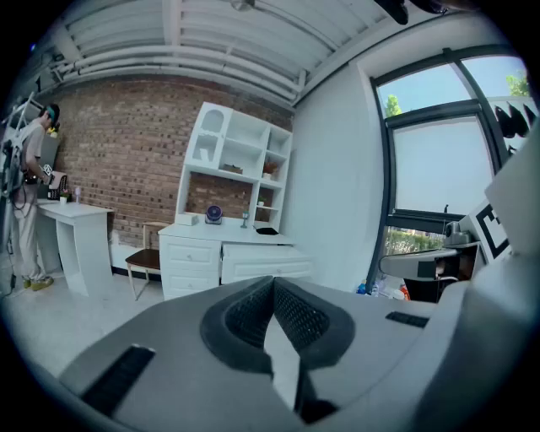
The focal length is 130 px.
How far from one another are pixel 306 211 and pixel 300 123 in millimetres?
1245

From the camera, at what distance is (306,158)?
1.342 m

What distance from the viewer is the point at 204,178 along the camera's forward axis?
127.2 cm

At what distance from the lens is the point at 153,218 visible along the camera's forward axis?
107.2cm

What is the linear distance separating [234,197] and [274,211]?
497mm

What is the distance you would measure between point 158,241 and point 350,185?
6.191ft

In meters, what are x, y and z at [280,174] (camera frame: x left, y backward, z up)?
(-0.098, -1.447, 0.475)

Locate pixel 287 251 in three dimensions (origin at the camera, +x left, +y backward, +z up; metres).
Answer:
(-0.112, -0.916, -0.267)

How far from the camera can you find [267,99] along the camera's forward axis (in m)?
1.483

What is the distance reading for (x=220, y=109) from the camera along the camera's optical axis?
0.966 m

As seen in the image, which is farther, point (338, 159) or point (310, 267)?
point (338, 159)

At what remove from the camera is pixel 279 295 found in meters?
0.095

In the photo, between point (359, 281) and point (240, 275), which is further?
point (359, 281)

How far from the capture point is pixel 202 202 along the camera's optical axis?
4.241ft

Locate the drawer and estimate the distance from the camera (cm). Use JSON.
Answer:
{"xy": [265, 265], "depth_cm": 66.0}

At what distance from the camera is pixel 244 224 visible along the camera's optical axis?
1.347 metres

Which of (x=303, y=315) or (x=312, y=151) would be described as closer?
(x=303, y=315)

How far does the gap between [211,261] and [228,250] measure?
0.166 meters

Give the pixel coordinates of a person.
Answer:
(29, 195)
